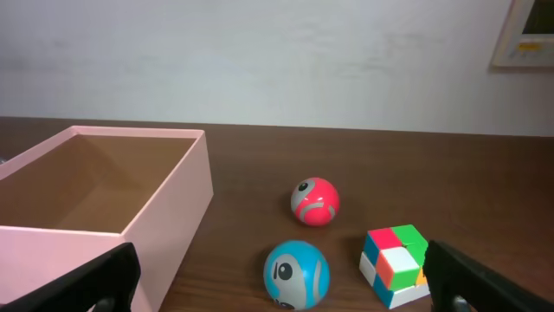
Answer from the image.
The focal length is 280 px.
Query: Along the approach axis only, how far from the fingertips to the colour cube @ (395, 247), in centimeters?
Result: 12.9 cm
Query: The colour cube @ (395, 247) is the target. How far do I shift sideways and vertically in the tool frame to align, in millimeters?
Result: 111 mm right, then 114 mm down
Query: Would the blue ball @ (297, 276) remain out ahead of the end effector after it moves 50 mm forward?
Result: Yes
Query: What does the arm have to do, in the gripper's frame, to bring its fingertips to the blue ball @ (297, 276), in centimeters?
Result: 1.8 cm right, then 11.6 cm down, then 9.7 cm forward
